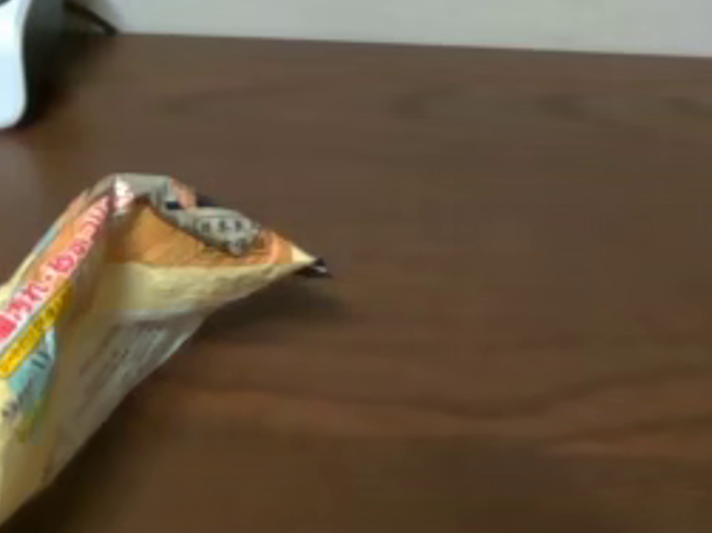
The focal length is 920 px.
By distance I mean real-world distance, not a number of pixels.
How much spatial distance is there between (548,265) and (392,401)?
111 mm

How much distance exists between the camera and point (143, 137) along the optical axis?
1.605 ft

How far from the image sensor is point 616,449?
0.323 meters

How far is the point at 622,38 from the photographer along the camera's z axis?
1.934ft

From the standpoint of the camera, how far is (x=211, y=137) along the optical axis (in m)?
0.491

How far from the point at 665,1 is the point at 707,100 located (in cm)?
7.7

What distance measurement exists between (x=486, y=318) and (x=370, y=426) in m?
0.075

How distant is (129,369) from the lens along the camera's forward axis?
32.3 cm

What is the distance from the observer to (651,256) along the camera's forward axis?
1.358 feet

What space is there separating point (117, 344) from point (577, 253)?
8.25 inches

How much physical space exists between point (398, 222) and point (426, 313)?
6.7 cm

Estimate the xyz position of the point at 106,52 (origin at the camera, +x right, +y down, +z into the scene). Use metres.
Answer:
(-0.160, -0.137, 0.577)

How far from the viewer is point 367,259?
40.7 centimetres

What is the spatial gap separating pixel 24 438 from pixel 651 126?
15.36 inches

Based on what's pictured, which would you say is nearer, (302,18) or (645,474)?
(645,474)

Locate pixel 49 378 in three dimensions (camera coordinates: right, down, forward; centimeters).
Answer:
(-8.4, 3.0, 25.6)

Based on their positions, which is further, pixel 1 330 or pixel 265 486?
pixel 265 486

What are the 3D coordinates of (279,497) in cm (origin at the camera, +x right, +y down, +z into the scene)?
(-2.5, 7.4, 30.4)

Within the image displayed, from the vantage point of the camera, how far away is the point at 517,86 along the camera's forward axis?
552 millimetres

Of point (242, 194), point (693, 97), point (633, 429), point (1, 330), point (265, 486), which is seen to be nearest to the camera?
point (1, 330)

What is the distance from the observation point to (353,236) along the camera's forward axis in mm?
421

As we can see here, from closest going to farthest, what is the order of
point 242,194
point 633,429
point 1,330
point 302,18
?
point 1,330 < point 633,429 < point 242,194 < point 302,18
